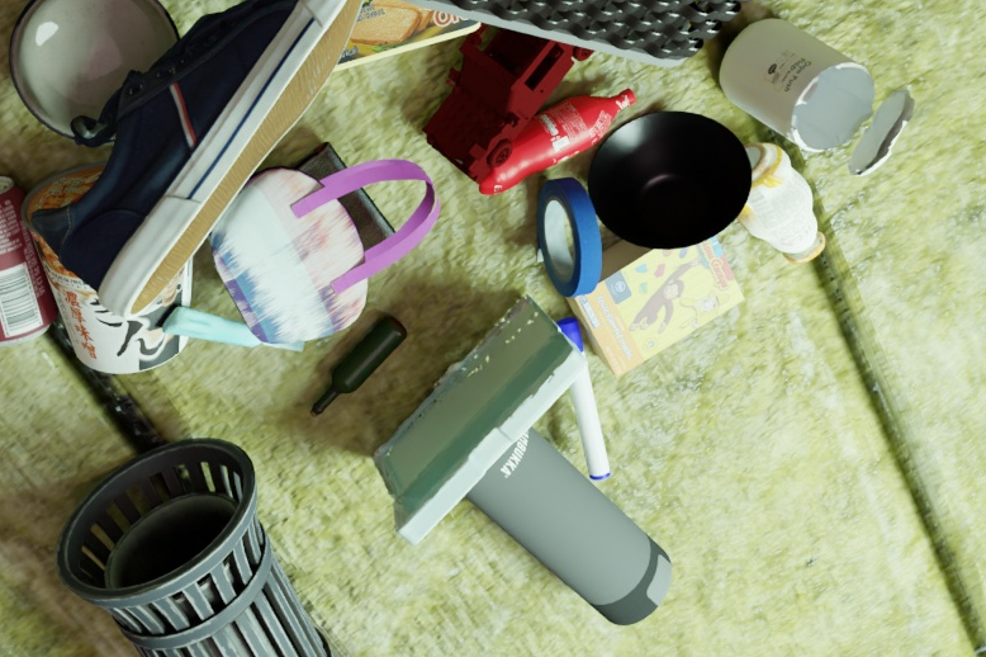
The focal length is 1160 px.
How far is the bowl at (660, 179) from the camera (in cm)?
93.1
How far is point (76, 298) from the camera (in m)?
0.785
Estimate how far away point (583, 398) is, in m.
0.987
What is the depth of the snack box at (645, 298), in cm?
97.9
